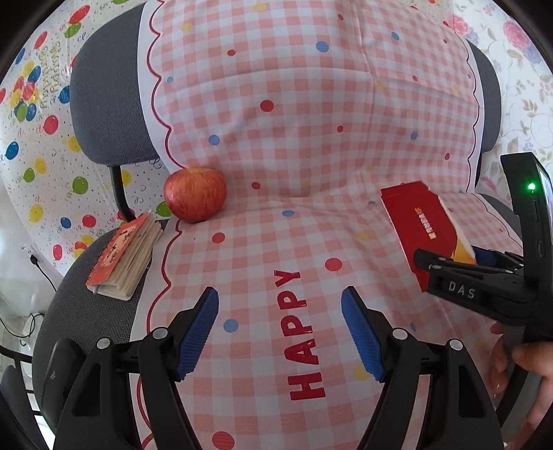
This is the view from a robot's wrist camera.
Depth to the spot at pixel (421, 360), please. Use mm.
53 millimetres

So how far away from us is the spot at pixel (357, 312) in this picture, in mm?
90 millimetres

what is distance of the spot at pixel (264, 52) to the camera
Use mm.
169 millimetres

